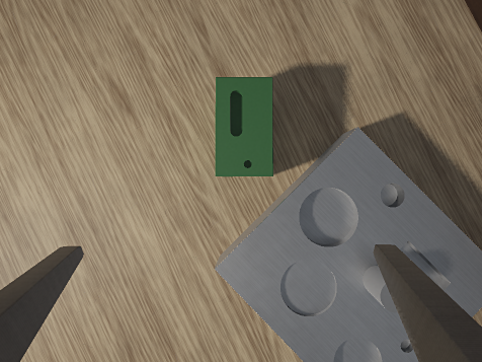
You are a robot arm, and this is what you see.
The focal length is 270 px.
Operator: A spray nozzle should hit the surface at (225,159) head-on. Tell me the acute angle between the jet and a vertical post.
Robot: 0 deg
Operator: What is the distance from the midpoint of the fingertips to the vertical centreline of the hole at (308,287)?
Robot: 9 centimetres
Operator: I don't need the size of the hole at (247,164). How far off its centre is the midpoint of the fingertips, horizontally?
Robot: 4 centimetres
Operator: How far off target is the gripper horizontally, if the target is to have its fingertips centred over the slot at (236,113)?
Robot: 8 centimetres
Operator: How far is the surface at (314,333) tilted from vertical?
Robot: 90 deg
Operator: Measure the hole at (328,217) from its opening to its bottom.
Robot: 1 centimetre
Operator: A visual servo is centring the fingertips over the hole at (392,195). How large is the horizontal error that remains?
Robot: 13 centimetres
